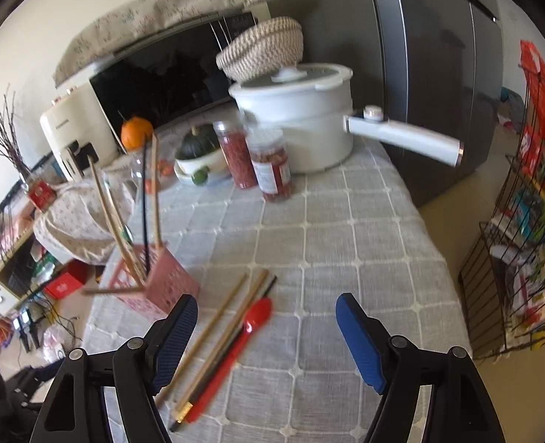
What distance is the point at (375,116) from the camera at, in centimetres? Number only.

31.9

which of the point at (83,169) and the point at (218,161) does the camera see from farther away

point at (83,169)

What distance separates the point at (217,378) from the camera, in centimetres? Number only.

21.0

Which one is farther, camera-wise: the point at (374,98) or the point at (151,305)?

point at (374,98)

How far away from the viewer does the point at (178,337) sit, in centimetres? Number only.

8.3

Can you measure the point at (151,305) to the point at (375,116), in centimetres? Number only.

41.7

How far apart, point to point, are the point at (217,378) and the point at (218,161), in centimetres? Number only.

37.1

